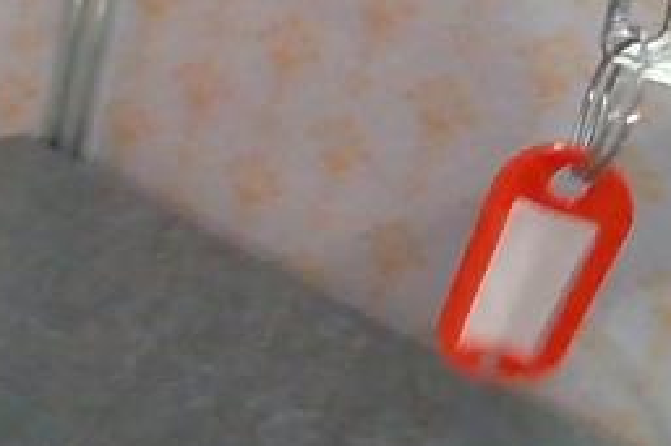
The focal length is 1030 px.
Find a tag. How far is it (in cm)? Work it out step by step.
Position in the image: (549, 238)
Endpoints: (473, 234), (597, 296)
Size in the image = √((597 - 473)² + (296 - 234)²) = 139 px
True size ≈ 2.1 cm
Depth = focal length · true size / size in the image = 1030 · 2.1 / 139 = 15.6 cm
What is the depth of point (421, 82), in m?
0.793
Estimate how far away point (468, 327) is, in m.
0.165
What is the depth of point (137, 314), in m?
0.708
